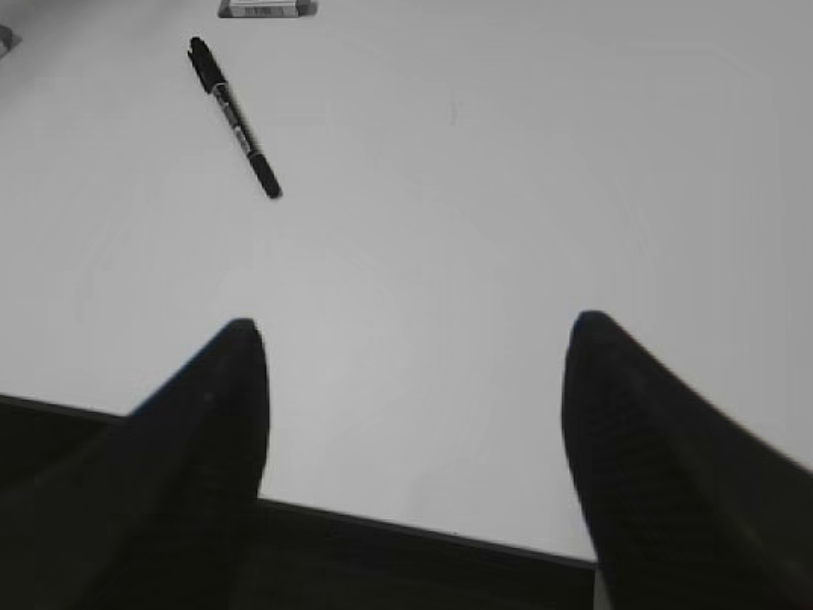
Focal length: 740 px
Along the approach direction, how far is the eraser at column 273, row 3 past the fingertips? Roughly is fine. Use a full sentence. Ignoring sideways offset, the eraser at column 273, row 3 is ahead of the fingertips along the approach axis by 16 inches.
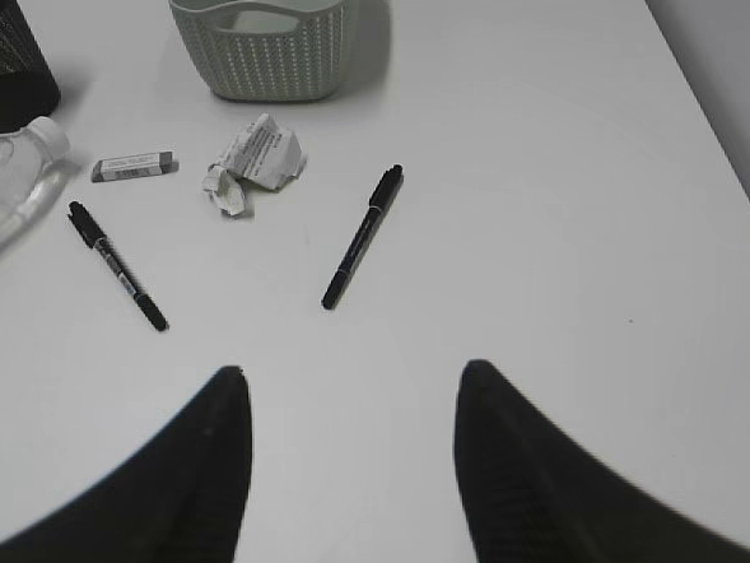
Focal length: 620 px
Along the approach direction, how far is the basket at column 280, row 50 past the fingertips? Roughly is fine. Use a full sentence. Ignoring sideways offset, the basket at column 280, row 50 is ahead of the fingertips along the approach axis by 16 inches.
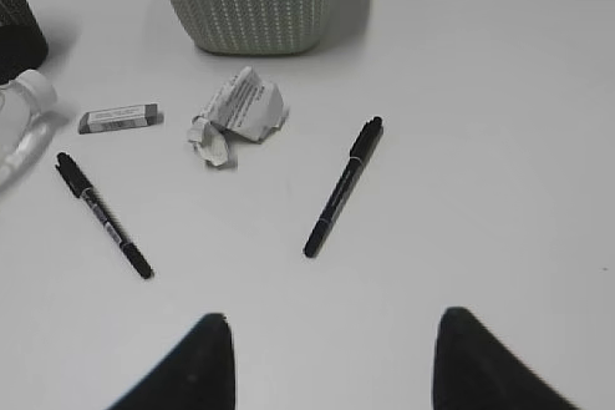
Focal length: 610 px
Along the approach direction, how far is the basket at column 249, row 4 past the fingertips? Roughly is fine. Use a full sentence. Ignoring sideways offset, the basket at column 249, row 4 is ahead of the fingertips along the approach axis by 16 inches.
